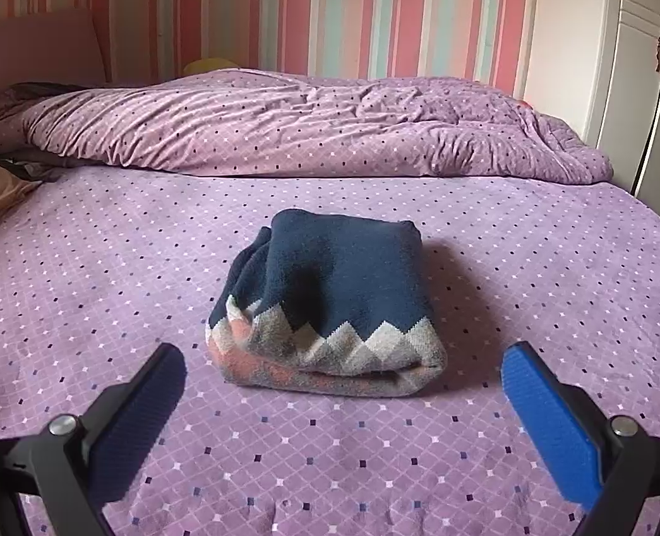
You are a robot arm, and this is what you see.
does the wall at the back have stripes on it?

Yes, the back wall has vertical stripes.

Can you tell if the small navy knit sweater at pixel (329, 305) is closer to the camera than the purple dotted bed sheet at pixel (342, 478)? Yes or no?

No.

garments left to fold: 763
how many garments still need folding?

763 garments

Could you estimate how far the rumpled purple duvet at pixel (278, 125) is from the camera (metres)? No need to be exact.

0.95

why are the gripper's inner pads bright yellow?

They're blue, not yellow

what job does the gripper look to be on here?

Folding or picking up a knit garment

